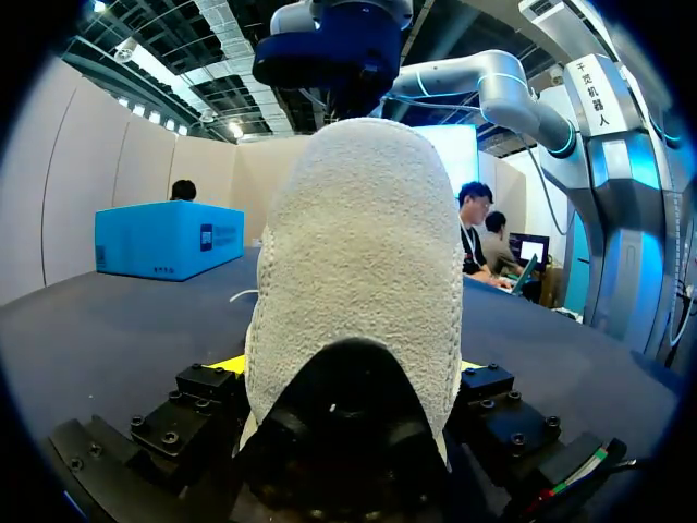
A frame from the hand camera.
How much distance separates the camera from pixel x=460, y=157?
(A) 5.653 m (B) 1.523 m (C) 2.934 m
(B)

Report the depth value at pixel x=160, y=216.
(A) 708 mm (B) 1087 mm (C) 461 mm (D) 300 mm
(D)

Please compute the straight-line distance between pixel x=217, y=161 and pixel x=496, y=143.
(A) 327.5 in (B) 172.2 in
(B)

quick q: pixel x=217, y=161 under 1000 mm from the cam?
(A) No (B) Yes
(A)

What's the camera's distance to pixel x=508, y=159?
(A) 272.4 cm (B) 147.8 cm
(A)

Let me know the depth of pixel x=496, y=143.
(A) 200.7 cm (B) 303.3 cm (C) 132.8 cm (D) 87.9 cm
(B)

